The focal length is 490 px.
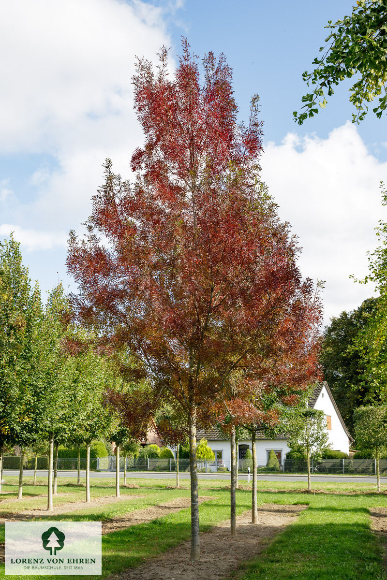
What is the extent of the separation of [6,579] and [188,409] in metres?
4.16

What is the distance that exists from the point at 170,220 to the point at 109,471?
43.5m

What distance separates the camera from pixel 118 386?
73.8 feet

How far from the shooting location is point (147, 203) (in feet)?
33.3

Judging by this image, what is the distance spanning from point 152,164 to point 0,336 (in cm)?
735

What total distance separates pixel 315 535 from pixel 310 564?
10.8 ft

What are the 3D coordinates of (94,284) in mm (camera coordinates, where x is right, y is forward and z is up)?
(-1913, 9422, 107)

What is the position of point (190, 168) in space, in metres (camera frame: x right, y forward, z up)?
(-0.06, 10.45, 2.58)

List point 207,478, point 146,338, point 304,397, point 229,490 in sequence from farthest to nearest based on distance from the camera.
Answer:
point 207,478
point 229,490
point 304,397
point 146,338

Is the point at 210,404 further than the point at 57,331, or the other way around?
the point at 57,331

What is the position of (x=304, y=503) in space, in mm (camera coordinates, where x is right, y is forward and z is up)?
(4630, 20422, -8927)

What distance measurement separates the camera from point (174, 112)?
1030 centimetres

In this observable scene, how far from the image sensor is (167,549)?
11.1 metres

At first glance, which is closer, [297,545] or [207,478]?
[297,545]

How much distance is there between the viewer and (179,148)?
1020cm

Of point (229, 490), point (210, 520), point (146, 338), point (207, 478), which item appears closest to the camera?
point (146, 338)

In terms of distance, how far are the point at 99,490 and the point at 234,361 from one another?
70.5 feet

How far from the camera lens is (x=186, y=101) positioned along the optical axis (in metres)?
10.3

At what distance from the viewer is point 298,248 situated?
973 cm

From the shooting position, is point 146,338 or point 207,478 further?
point 207,478

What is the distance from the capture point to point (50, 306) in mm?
19516

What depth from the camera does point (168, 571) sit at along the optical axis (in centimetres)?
908

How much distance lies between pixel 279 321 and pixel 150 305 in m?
2.47
